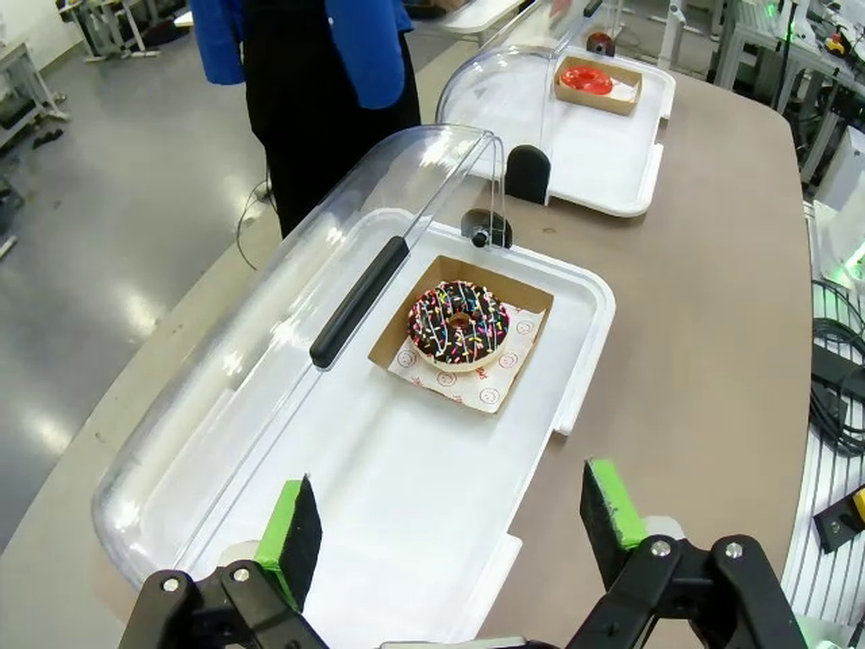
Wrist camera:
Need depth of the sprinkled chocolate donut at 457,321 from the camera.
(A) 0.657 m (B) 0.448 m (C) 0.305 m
(B) 0.448 m
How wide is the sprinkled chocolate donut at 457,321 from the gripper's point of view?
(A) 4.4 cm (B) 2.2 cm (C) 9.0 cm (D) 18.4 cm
(C) 9.0 cm
